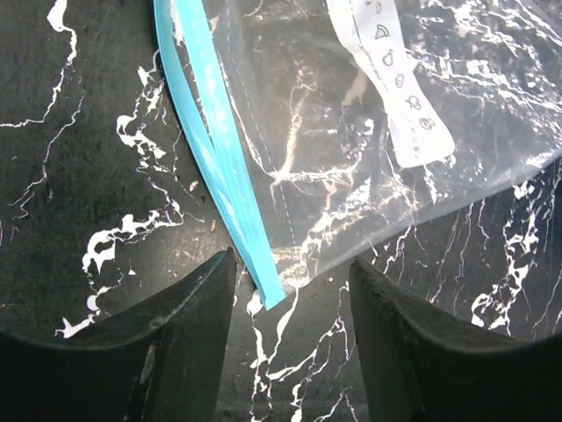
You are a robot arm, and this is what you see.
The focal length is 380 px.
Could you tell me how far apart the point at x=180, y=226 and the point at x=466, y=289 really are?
around 255 millimeters
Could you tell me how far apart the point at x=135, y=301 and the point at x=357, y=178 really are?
around 170 millimeters
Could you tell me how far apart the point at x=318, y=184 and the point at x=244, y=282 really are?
around 84 millimeters
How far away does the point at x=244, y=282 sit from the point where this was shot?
around 260 millimeters
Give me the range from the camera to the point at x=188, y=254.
around 244 millimeters
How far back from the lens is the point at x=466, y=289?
around 333 millimeters
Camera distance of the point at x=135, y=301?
around 239 millimeters
